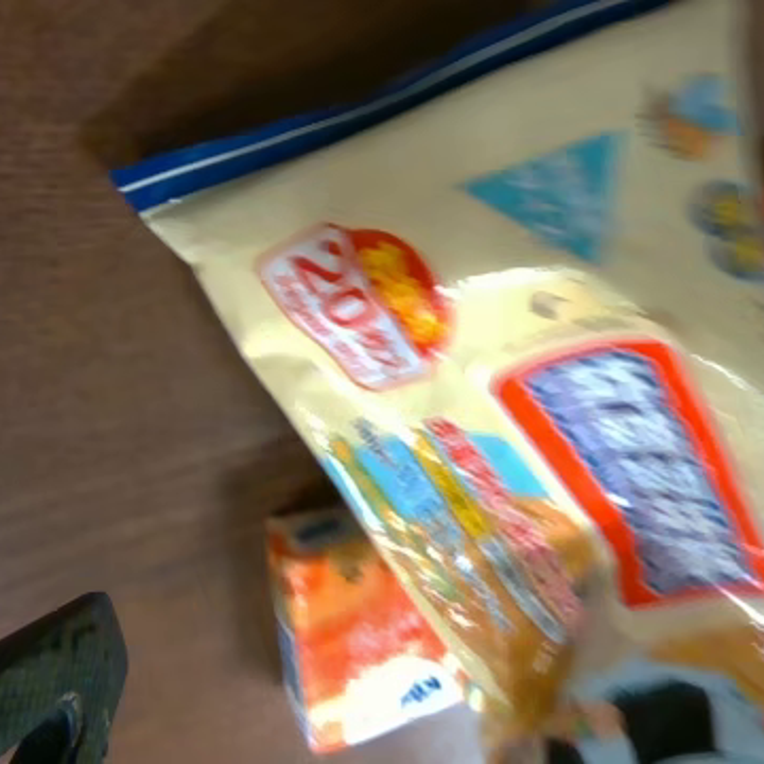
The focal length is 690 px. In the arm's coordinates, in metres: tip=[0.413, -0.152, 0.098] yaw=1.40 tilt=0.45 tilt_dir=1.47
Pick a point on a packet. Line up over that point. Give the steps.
Packet: at (368, 667)
Spot straight below the gripper: (312, 392)
Error right in the picture ~ 0.009 m
Error up in the picture ~ -0.092 m
Picture right, in the arm's axes = (cos(yaw), sin(yaw)) = (cos(1.40), sin(1.40)) = (0.170, 0.985)
Picture up, in the arm's axes = (-sin(yaw), cos(yaw)) = (-0.985, 0.170)
Move = error right * picture right + error up * picture up = 0.009 * (0.170, 0.985) + (-0.092) * (-0.985, 0.170) = (0.092, -0.007) m
Target = tip + move = (0.413, -0.152) + (0.092, -0.007) = (0.505, -0.159) m
Distance to move = sqrt(0.092**2 + (-0.007)**2) = 0.092 m
Already lined up (within 0.02 m)? 0.092 >= 0.02, so no
